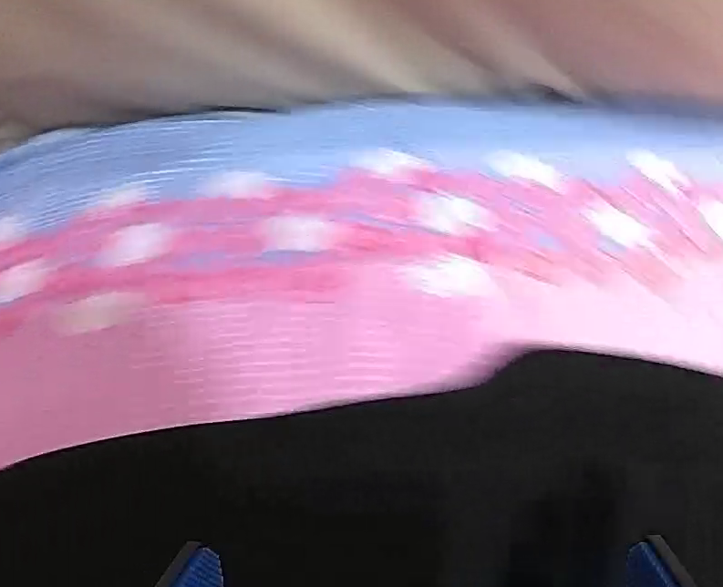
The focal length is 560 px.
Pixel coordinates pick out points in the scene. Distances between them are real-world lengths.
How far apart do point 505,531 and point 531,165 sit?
263 mm

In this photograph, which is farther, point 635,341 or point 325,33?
point 325,33

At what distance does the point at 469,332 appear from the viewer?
25.8 centimetres

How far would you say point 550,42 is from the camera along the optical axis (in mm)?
368

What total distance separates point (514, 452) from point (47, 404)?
0.713ft

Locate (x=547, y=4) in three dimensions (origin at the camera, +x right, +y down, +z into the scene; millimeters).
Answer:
(116, -201, 330)

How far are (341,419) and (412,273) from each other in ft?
0.361

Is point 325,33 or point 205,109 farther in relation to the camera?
point 205,109

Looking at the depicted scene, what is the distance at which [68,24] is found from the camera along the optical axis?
1.120 ft

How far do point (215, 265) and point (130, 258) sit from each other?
59mm

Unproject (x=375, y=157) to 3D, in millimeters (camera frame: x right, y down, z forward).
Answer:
(8, -92, 373)

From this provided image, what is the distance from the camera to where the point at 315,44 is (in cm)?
37.8

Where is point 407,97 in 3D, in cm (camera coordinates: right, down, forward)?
(3.2, -15.6, 42.7)

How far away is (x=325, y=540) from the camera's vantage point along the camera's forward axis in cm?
16.8

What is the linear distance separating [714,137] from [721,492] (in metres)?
0.342

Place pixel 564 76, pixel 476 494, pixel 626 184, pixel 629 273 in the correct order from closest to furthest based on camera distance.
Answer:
pixel 476 494
pixel 629 273
pixel 626 184
pixel 564 76

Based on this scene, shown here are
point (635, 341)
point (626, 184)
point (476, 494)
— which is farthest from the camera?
point (626, 184)

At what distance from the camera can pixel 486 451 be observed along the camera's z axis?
0.187m

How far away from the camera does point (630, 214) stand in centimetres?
32.2

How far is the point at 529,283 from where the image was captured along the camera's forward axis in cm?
28.0

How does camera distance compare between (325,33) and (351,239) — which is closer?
(351,239)

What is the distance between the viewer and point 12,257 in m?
0.334
